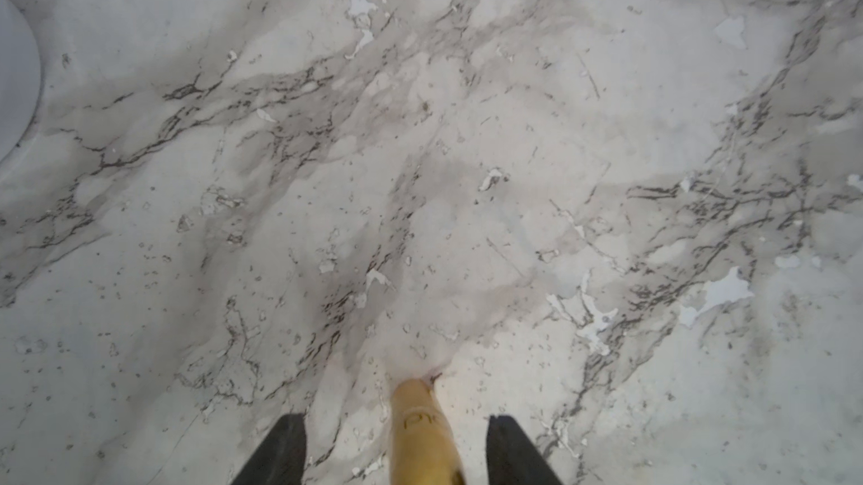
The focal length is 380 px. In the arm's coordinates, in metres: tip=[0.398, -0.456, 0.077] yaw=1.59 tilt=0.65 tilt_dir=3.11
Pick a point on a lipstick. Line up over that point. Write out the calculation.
Lipstick: pixel (426, 468)
Spot straight below the gripper: (387, 381)
Offset right in the image: about 0.007 m
Offset up in the image: about -0.005 m
Image right, in the arm's axes = (cos(yaw), sin(yaw)) = (cos(1.59), sin(1.59)) = (-0.019, 1.000)
Image up, in the arm's axes = (-sin(yaw), cos(yaw)) = (-1.000, -0.019)
Move = offset right * image right + offset up * image up = 0.007 * (-0.019, 1.000) + (-0.005) * (-1.000, -0.019) = (0.005, 0.007) m
Target = tip + move = (0.398, -0.456) + (0.005, 0.007) = (0.403, -0.449) m
Distance to move = sqrt(0.005^2 + 0.007^2) = 0.009 m
Already lined up (within 0.02 m)? 0.009 < 0.02, so yes
